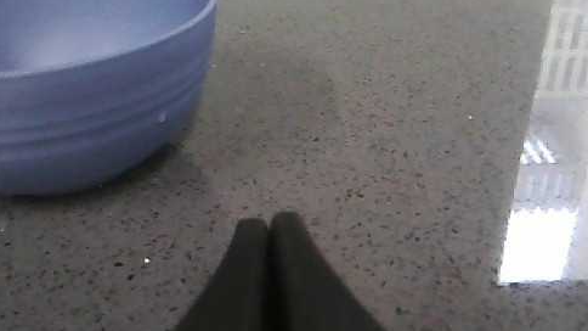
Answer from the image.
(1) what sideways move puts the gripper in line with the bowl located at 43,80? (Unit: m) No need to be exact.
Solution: left: 0.07 metres
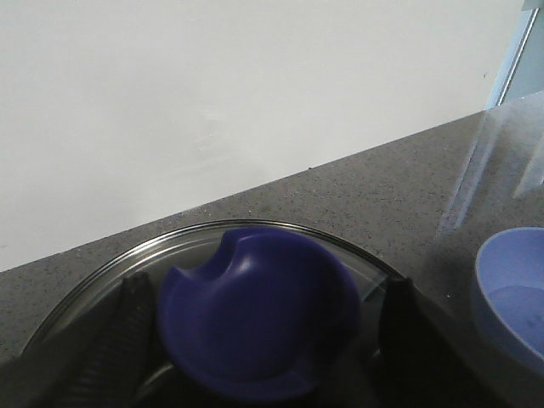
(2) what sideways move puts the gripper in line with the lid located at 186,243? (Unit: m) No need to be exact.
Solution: left: 0.04 metres
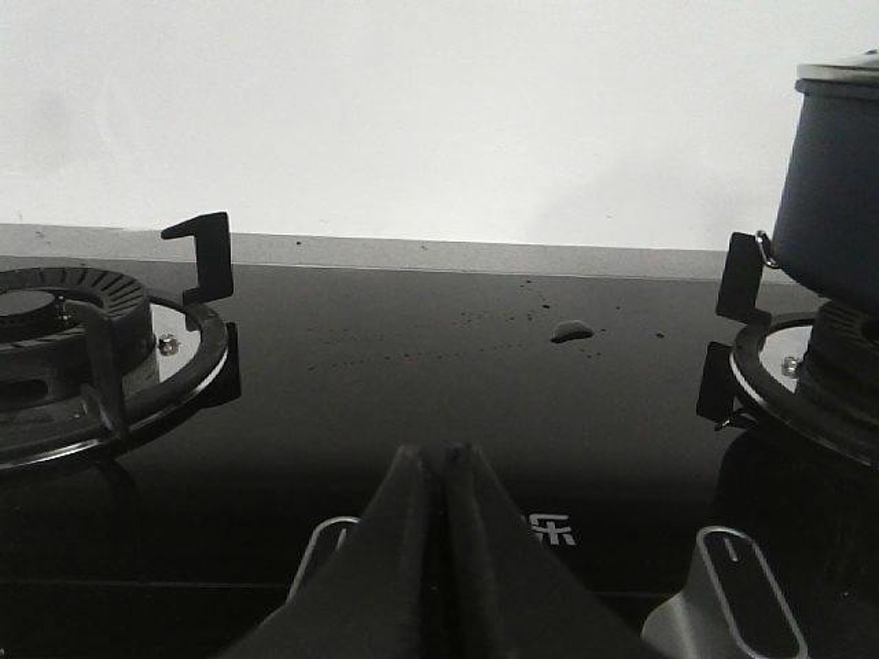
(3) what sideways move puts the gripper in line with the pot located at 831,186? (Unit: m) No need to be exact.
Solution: right: 0.16 metres
